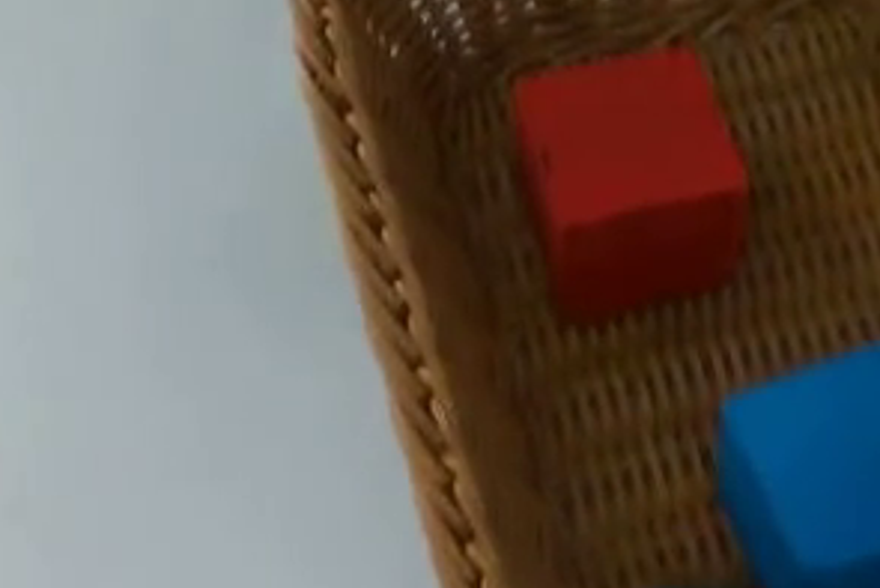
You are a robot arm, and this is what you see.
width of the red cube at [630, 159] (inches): 2
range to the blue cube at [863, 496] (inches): 16
